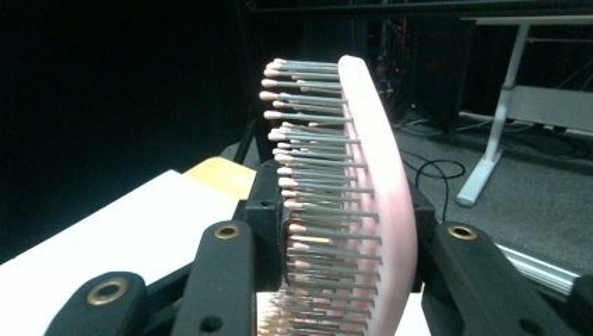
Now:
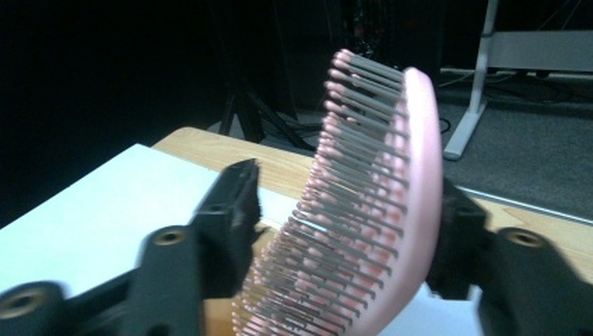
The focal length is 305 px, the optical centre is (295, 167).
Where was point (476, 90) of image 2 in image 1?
[493, 139]
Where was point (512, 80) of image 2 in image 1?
[529, 131]
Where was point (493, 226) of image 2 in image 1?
hidden
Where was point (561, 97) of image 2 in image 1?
[578, 153]
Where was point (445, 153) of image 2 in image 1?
[458, 198]
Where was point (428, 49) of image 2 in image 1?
[448, 94]
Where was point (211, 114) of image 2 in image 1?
[231, 135]
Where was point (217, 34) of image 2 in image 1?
[246, 61]
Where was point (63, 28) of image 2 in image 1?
[107, 46]
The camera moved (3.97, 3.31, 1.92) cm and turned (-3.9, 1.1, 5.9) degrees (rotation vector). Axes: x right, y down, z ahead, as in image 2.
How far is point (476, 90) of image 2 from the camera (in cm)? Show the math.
Same point in image 1: (493, 139)
Lens distortion: small
With the camera's turn undone = (493, 139) rotated by (3.9, -1.1, -5.9) degrees = (482, 98)
Shift in y = 98 − 90 = 8 px, too small to triangulate
Depth by eye ≈ 137.4 cm
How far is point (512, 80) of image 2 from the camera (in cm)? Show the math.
Same point in image 1: (529, 131)
Lens distortion: small
With the camera's turn undone = (529, 131) rotated by (3.9, -1.1, -5.9) degrees = (517, 87)
Shift in y = 87 − 80 = 7 px, too small to triangulate
Depth by eye ≈ 162.7 cm
